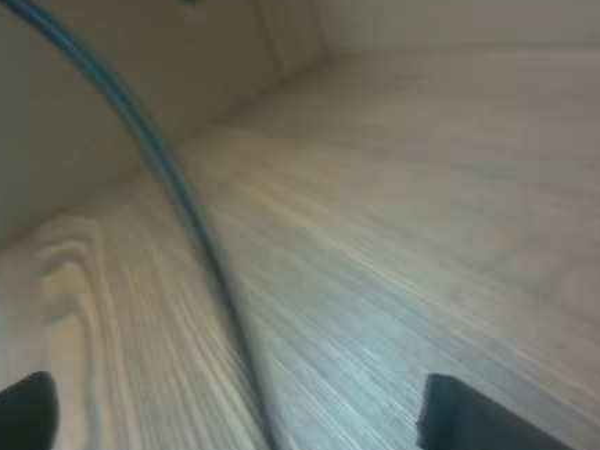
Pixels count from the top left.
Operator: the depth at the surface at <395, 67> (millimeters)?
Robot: 711 mm or so.
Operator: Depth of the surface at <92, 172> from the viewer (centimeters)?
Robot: The surface at <92, 172> sits about 73.6 cm away.
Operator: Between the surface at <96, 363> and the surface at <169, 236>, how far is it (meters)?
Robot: Roughly 0.186 m.
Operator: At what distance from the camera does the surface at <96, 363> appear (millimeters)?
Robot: Maybe 384 mm.
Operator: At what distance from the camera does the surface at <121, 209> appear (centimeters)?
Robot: 64.9 cm.
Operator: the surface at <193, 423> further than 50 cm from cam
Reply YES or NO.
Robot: NO.
